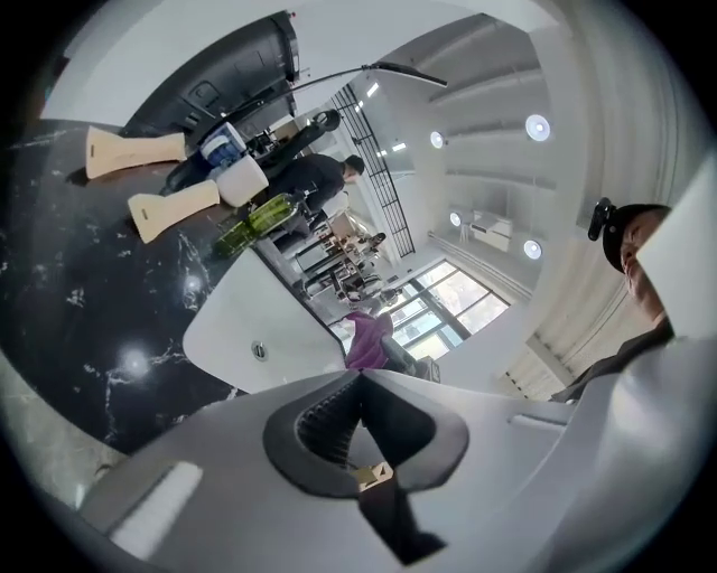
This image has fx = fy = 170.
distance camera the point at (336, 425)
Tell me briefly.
The point at (336, 425) lies at roughly 0.077 m from the camera.

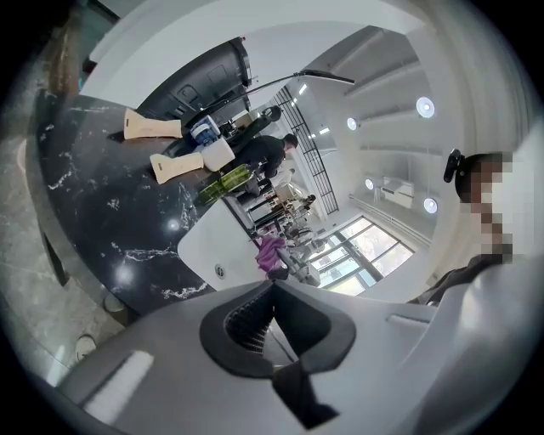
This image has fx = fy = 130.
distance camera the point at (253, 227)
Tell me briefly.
The point at (253, 227) lies at roughly 0.559 m from the camera.

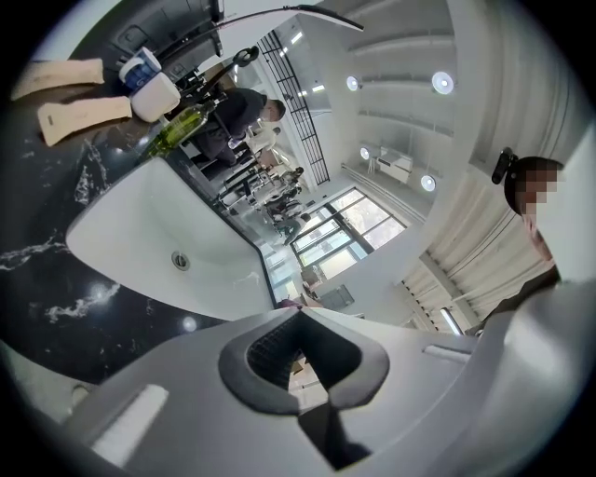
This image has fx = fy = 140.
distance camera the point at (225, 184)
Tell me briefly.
The point at (225, 184) lies at roughly 2.338 m from the camera.

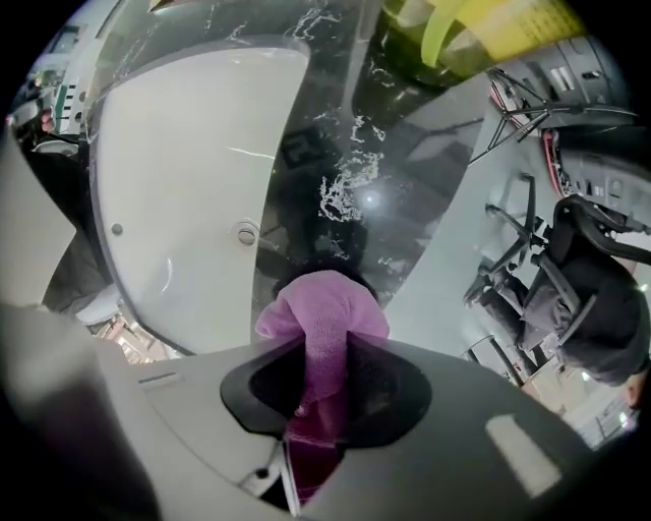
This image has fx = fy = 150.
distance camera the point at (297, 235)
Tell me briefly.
The point at (297, 235) lies at roughly 0.110 m from the camera.

